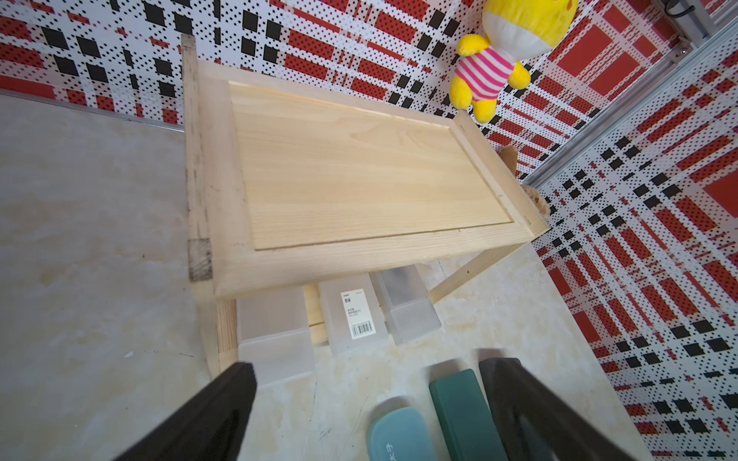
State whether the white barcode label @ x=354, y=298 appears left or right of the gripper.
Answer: Left
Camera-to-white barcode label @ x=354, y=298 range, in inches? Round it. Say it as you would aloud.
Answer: Thirteen inches
